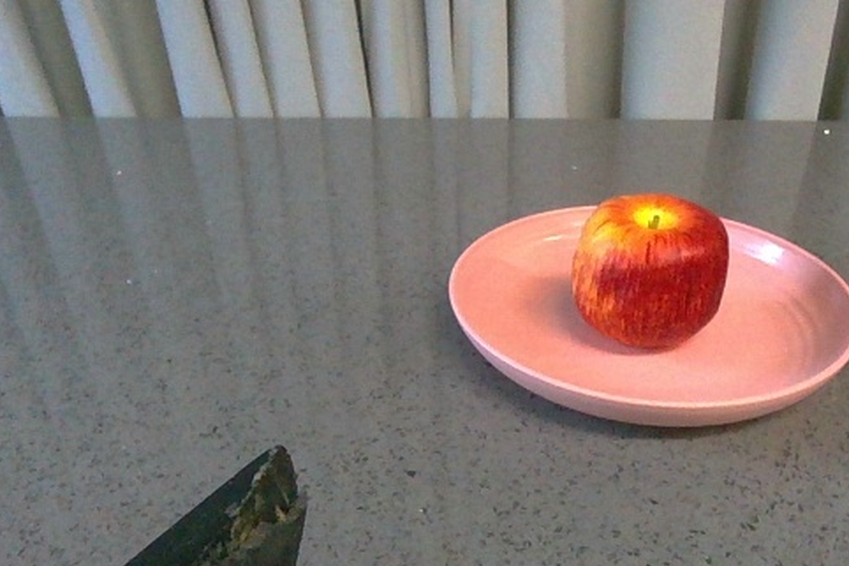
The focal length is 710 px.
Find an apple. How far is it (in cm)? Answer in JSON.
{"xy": [652, 249], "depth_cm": 29.5}
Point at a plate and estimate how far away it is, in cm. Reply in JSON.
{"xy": [782, 334], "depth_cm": 34.2}
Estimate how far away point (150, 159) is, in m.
0.608
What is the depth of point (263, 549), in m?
0.085
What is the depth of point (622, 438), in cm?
28.6
